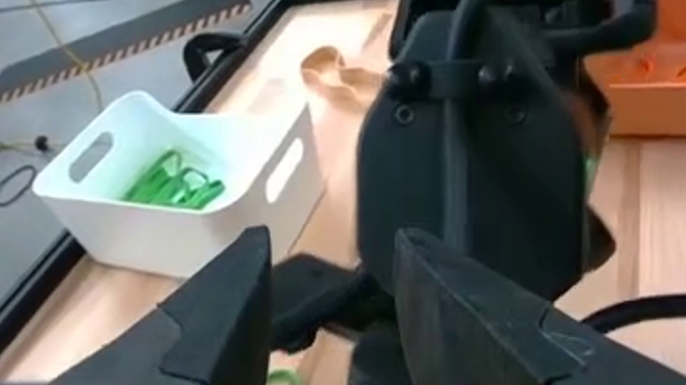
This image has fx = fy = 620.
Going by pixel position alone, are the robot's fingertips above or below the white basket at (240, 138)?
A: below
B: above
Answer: A
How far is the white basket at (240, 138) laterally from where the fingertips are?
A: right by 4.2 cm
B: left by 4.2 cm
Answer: B
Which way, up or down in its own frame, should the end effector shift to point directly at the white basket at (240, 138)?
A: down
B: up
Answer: A
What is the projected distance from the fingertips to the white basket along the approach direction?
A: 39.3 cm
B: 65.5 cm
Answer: A
